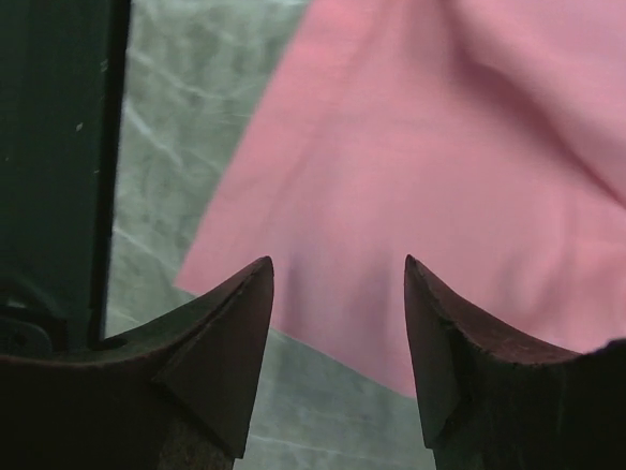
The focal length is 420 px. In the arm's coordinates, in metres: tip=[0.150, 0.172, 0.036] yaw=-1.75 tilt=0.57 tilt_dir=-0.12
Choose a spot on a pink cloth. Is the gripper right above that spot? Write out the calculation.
Pink cloth: at (473, 116)
Spot straight below the gripper: (342, 238)
Offset right in the image ≈ 0.051 m
Offset up in the image ≈ 0.050 m
Image right, in the arm's axes = (cos(yaw), sin(yaw)) = (cos(-1.75), sin(-1.75)) = (-0.178, -0.984)
Image up, in the arm's axes = (-sin(yaw), cos(yaw)) = (0.984, -0.178)
Move = offset right * image right + offset up * image up = 0.051 * (-0.178, -0.984) + 0.050 * (0.984, -0.178) = (0.040, -0.059) m
Target = tip + move = (0.150, 0.172) + (0.040, -0.059) = (0.190, 0.113) m
Distance to move = sqrt(0.040^2 + (-0.059)^2) = 0.071 m
Lined up (within 0.02 m)? 0.071 >= 0.02, so no
